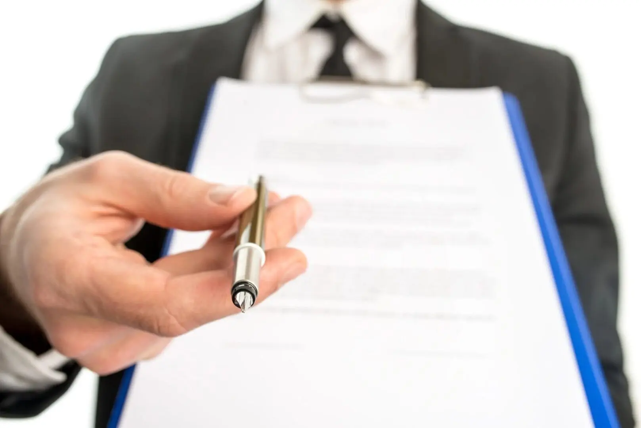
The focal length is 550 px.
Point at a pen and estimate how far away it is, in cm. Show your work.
Position in the image: (249, 250)
Endpoints: (242, 310), (261, 175)
Apparent size = sqrt((261 - 242)^2 + (310 - 175)^2) = 136 px
True size ≈ 6.0 cm
Distance = focal length * true size / apparent size = 550 * 6.0 / 136 = 24.3 cm
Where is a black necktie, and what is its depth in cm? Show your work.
Position in the image: (339, 46)
Endpoints: (334, 21), (337, 76)
Apparent size = sqrt((337 - 334)^2 + (76 - 21)^2) = 55 px
True size ≈ 5.4 cm
Distance = focal length * true size / apparent size = 550 * 5.4 / 55 = 54.0 cm
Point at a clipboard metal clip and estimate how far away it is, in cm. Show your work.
Position in the image: (363, 92)
Endpoints: (301, 90), (427, 93)
Apparent size = sqrt((427 - 301)^2 + (93 - 90)^2) = 126 px
True size ≈ 10.9 cm
Distance = focal length * true size / apparent size = 550 * 10.9 / 126 = 47.6 cm
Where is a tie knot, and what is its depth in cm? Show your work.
Position in the image: (335, 30)
Endpoints: (319, 18), (349, 40)
Apparent size = sqrt((349 - 319)^2 + (40 - 18)^2) = 37 px
True size ≈ 3.6 cm
Distance = focal length * true size / apparent size = 550 * 3.6 / 37 = 53.5 cm
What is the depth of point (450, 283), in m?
0.341
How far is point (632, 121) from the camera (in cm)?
63.2
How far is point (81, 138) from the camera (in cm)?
55.0
